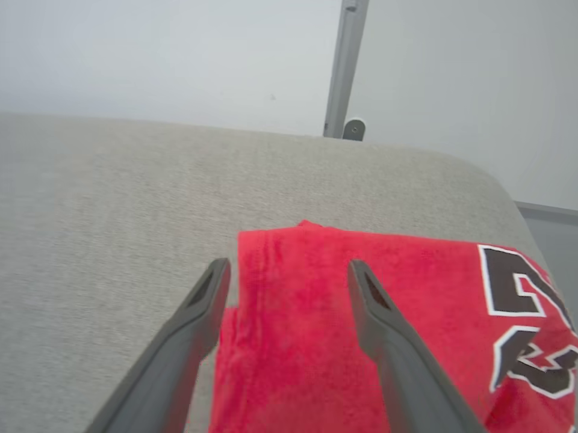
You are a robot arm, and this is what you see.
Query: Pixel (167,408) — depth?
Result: Its depth is about 6.0cm.
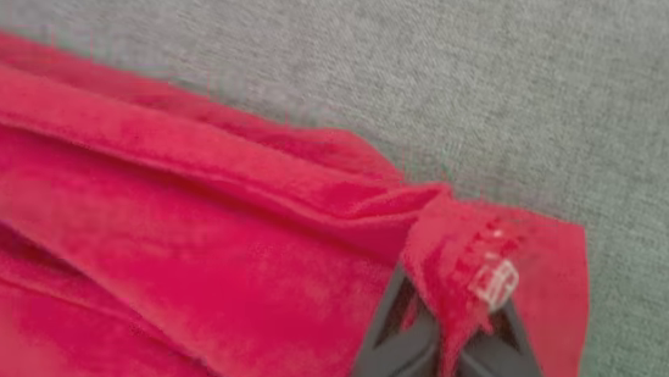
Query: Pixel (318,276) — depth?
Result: Its depth is about 14.0cm.
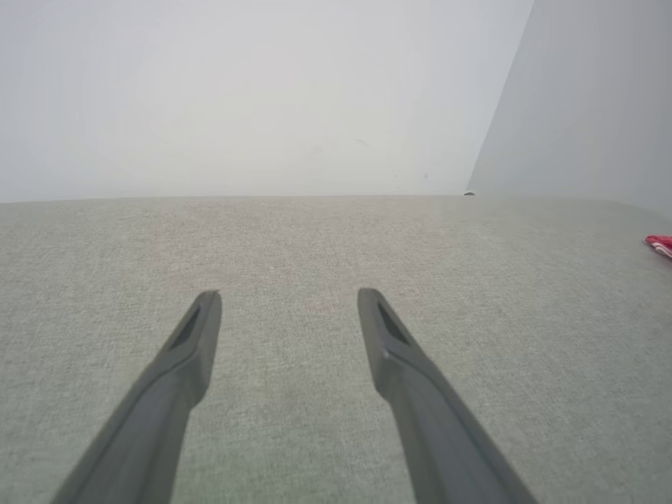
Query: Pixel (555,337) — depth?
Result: Its depth is about 25.6cm.
